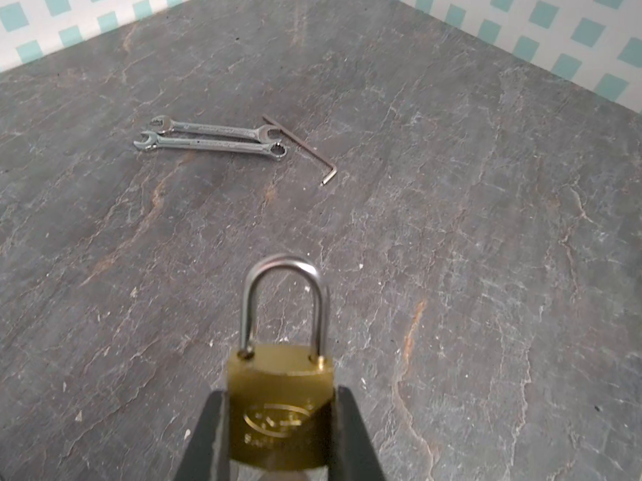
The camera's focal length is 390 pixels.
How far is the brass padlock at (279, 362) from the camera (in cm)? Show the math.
Physical size ≈ 2.4 cm
Edges: (228, 362), (331, 362)
Size in pixels = 331 − 228 = 103 px
Depth = focal length × physical size ÷ size in pixels = 390 × 2.4 ÷ 103 = 9.1 cm
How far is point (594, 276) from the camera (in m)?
0.341
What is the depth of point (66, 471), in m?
0.248
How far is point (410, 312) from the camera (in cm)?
31.8
